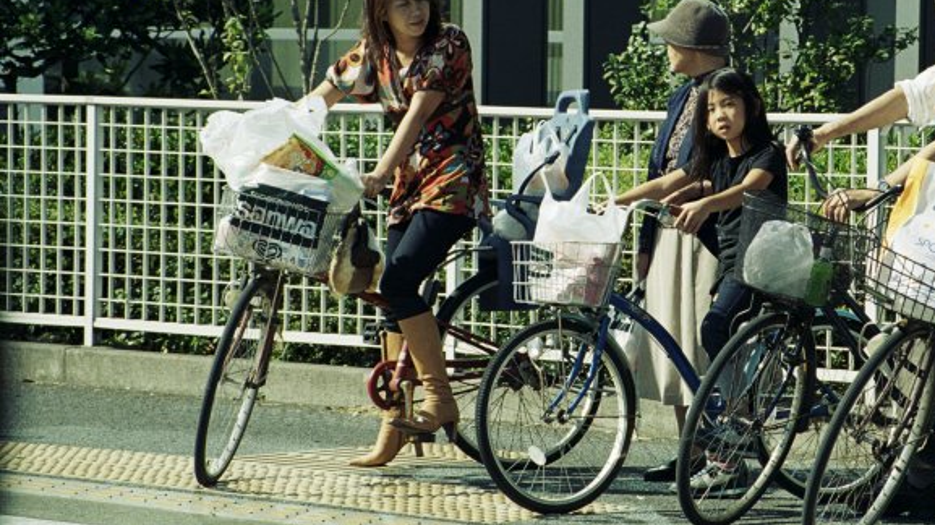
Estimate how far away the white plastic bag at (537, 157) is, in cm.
1628.1
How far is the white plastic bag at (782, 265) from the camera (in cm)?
1398.4
